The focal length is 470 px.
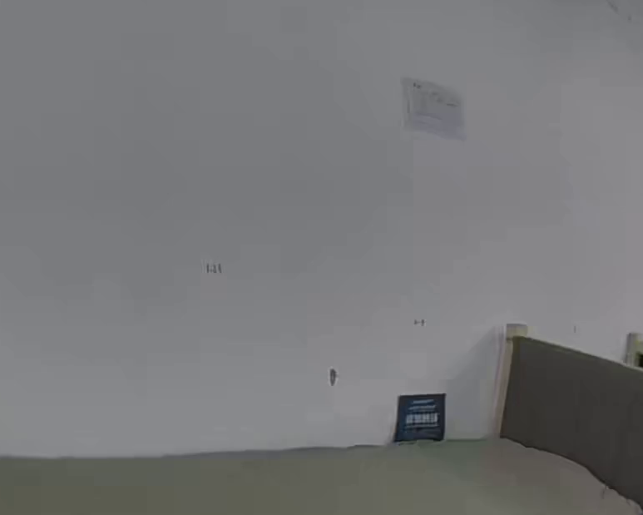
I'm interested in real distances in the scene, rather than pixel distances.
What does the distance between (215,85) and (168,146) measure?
209 mm

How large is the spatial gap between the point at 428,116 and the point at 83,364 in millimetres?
1202

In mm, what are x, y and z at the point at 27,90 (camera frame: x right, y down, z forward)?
(-683, -469, 1005)

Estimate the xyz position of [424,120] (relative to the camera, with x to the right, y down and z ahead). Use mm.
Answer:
(324, -411, 1411)

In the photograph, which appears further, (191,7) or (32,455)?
(191,7)

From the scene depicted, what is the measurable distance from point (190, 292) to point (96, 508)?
1.889ft

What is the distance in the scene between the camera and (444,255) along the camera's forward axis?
1.415 metres

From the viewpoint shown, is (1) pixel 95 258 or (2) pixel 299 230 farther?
(2) pixel 299 230

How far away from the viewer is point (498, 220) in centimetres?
149.9

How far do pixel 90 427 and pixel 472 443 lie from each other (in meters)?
1.087

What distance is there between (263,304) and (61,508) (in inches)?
27.42

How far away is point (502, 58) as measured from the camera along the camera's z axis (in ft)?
5.103

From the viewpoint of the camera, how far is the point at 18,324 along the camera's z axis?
97.0 centimetres

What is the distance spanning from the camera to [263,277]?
1207 millimetres

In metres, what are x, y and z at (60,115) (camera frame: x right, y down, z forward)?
(-0.606, -0.389, 1.035)

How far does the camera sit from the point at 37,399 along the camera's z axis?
3.197ft

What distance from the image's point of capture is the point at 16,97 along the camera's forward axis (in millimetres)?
994

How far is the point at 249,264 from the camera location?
1194mm

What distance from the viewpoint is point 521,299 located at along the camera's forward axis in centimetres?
152.8

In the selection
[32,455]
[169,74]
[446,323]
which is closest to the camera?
[32,455]

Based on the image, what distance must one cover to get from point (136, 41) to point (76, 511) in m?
1.132

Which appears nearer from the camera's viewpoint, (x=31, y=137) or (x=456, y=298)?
(x=31, y=137)

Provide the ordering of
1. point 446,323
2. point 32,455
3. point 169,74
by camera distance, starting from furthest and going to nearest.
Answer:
point 446,323 → point 169,74 → point 32,455
